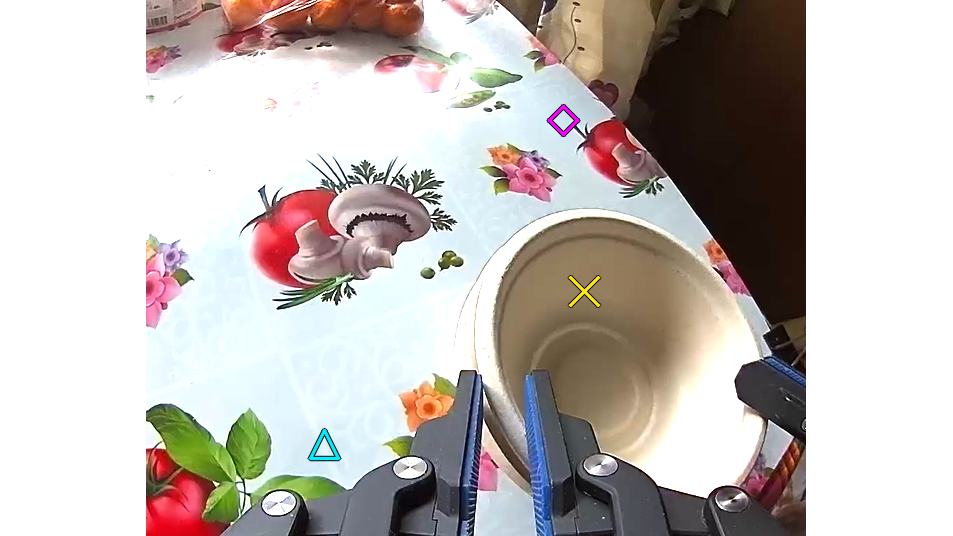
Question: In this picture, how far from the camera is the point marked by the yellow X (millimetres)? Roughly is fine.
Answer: 188 mm

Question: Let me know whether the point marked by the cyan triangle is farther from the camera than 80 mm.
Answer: yes

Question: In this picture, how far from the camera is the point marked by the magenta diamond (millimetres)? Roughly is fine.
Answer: 344 mm

